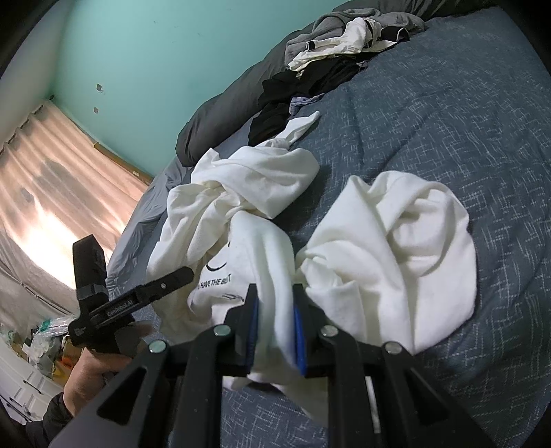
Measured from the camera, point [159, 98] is 1.068 m away.
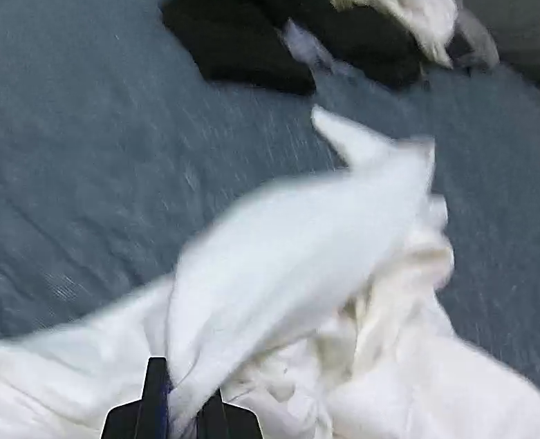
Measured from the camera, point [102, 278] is 0.202 m away.
